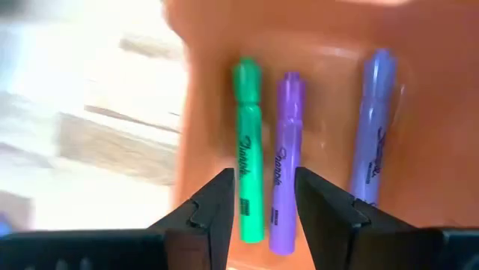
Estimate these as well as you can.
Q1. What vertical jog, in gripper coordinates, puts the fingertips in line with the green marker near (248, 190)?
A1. 1.3 inches down

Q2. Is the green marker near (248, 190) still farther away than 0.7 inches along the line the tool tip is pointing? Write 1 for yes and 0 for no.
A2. 1

